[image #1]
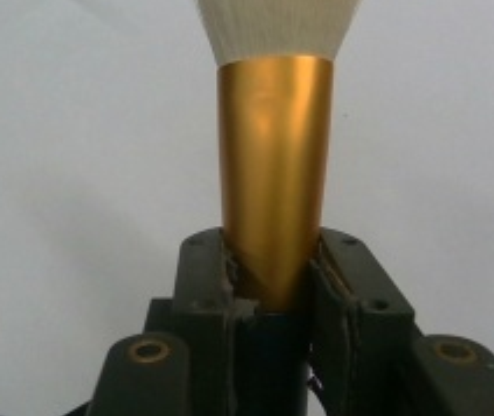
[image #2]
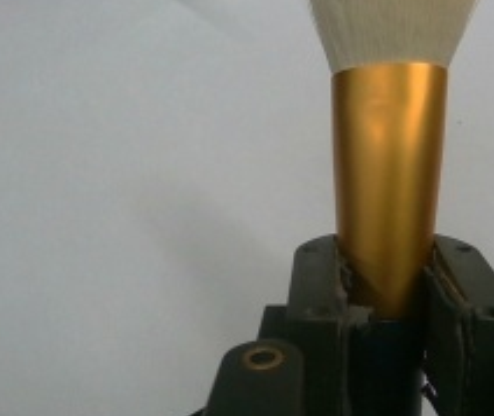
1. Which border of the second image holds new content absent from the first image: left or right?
left
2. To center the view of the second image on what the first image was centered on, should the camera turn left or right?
right
